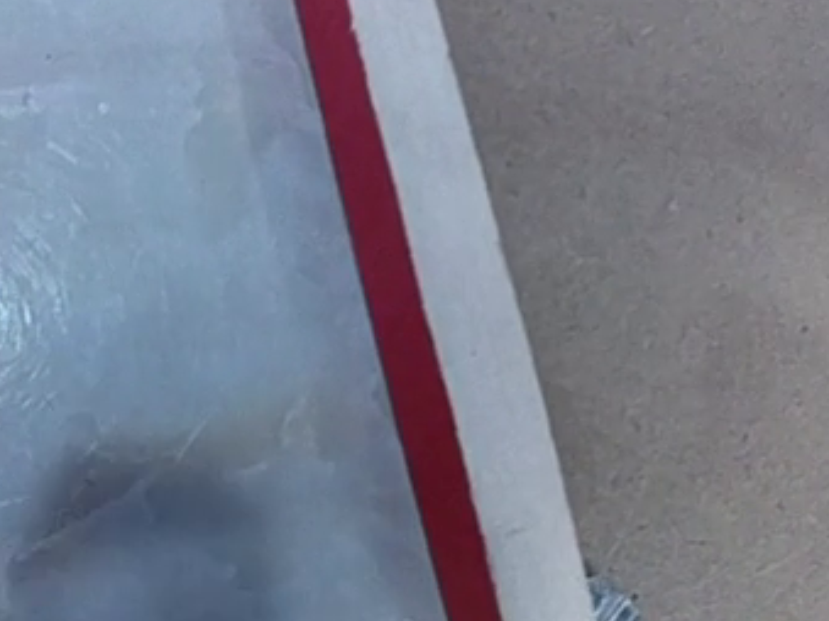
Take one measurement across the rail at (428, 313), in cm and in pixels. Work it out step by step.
True size ≈ 2.3 cm
Edge pixels: (376, 327), (514, 293)
Apparent size = sqrt((514 - 376)^2 + (327 - 293)^2) = 142 px
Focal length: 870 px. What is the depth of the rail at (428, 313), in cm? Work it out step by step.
Distance = focal length * true size / apparent size = 870 * 2.3 / 142 = 14.1 cm
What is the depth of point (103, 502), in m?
0.117
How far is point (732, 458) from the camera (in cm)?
15.6
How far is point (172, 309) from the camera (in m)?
0.126
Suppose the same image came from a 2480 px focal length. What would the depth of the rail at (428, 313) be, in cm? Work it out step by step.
Distance = focal length * true size / apparent size = 2480 * 2.3 / 142 = 40.2 cm
